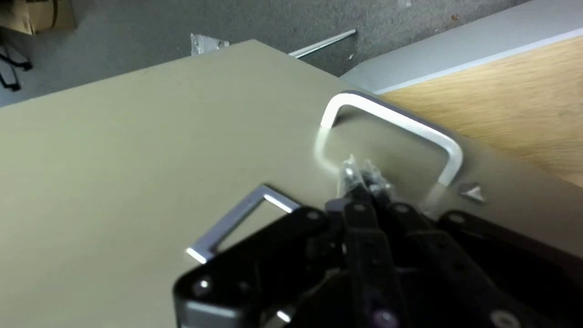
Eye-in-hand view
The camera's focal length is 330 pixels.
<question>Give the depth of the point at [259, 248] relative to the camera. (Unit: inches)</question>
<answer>The camera is 4.0 in from the point at [259, 248].</answer>
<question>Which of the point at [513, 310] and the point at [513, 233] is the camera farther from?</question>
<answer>The point at [513, 233] is farther.</answer>
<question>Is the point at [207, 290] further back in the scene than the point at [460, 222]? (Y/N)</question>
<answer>N</answer>
